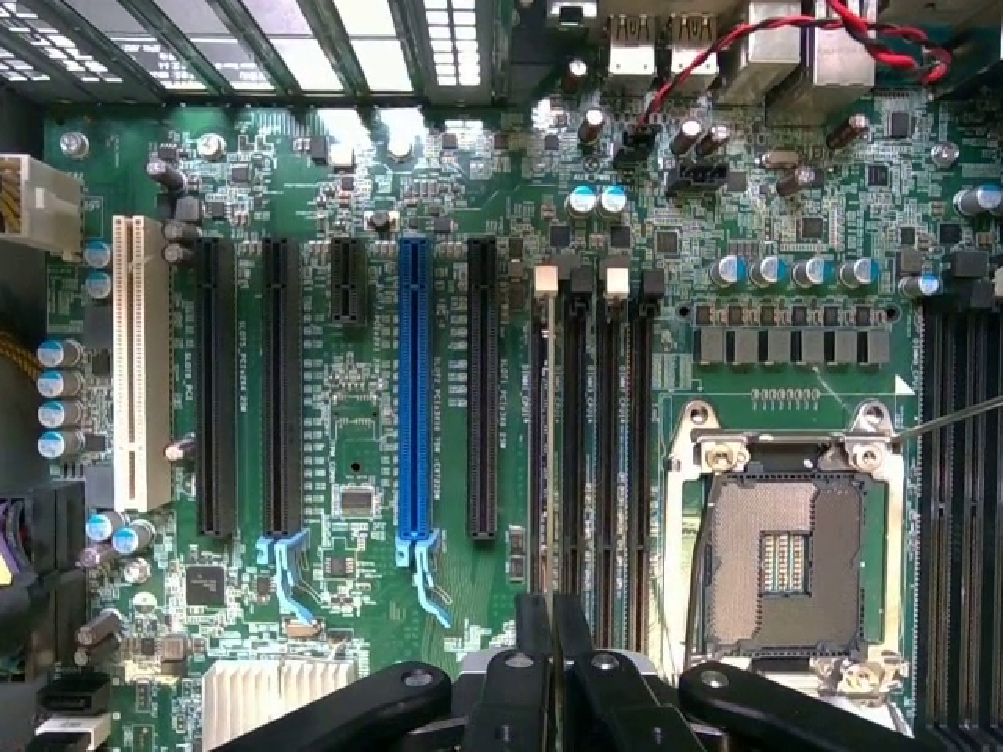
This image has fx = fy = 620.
Input: Give the processor socket's coordinates in the camera frame, in m, with axes x right, y down, z forward.
Output: 0.090, 0.057, 0.194
Input: Estimate the offset from the camera to the ram in m, expressed along x right, y down, z forward.
Output: 0.014, 0.022, 0.193
